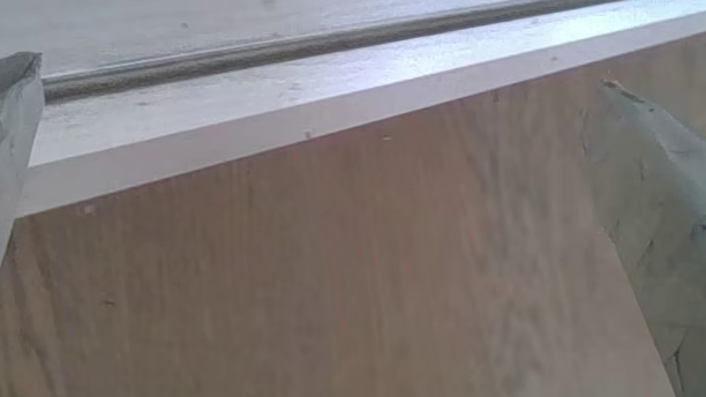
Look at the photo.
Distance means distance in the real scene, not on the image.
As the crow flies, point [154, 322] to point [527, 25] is 202 millimeters.
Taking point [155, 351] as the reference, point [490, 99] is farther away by 142 millimeters.
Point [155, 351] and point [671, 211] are 227 millimeters apart.
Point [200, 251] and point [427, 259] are 150 millimeters apart.
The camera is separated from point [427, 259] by 415 millimeters.
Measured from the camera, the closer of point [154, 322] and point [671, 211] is point [671, 211].
